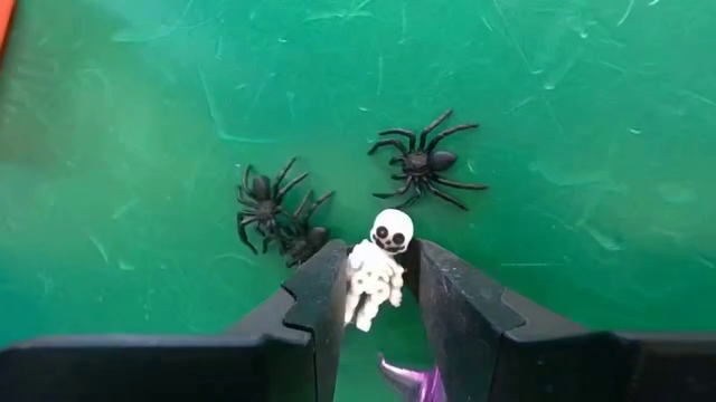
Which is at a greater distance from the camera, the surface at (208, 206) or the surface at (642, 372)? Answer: surface at (208, 206)
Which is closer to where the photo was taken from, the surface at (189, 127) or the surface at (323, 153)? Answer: surface at (323, 153)
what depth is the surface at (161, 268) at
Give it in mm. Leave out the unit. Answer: 144
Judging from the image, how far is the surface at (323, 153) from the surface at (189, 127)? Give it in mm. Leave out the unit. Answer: 59
